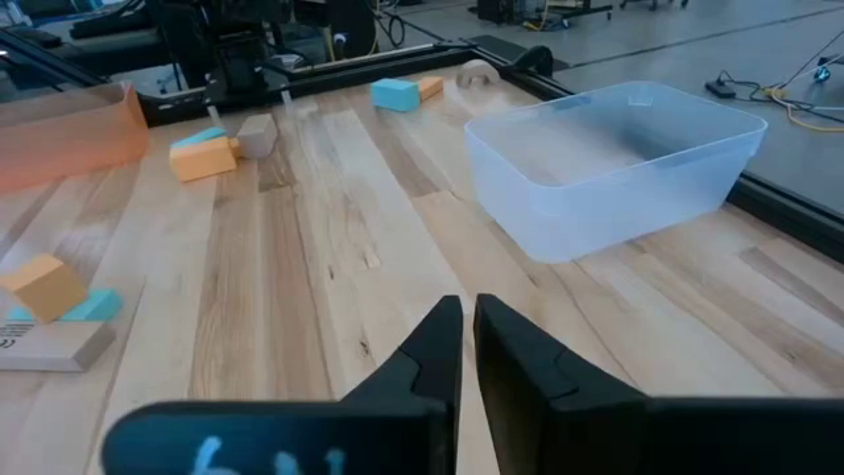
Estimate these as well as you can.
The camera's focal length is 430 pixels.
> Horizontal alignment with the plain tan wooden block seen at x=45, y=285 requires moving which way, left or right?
left
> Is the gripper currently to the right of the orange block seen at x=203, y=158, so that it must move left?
yes
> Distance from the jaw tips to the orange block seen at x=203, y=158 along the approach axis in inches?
14.5
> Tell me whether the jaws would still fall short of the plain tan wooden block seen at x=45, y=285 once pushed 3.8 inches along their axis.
yes
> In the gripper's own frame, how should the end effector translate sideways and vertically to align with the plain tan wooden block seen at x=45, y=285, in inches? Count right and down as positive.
-10.1, 2.7
